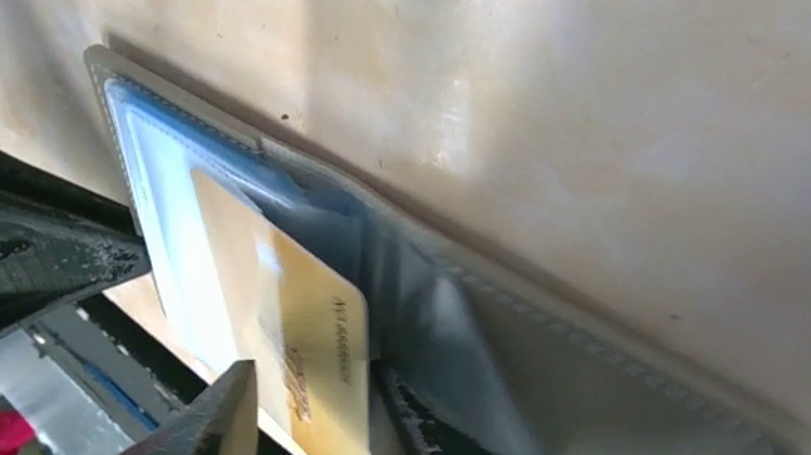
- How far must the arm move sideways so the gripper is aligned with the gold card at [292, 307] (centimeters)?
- left by 0.4 centimetres
